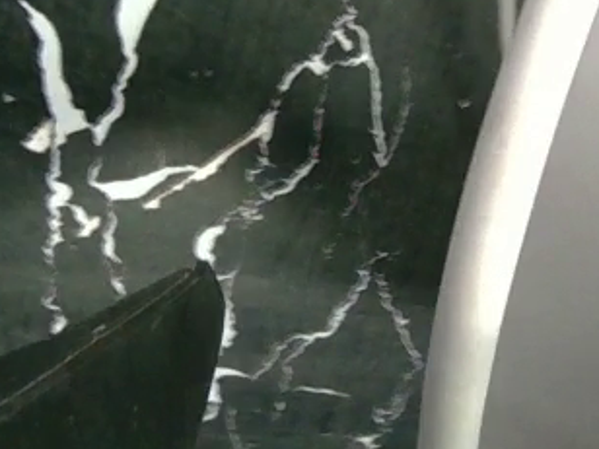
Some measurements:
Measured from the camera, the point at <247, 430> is 10 inches away.
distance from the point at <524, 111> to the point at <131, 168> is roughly 5 inches
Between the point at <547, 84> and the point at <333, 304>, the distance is 6 inches.
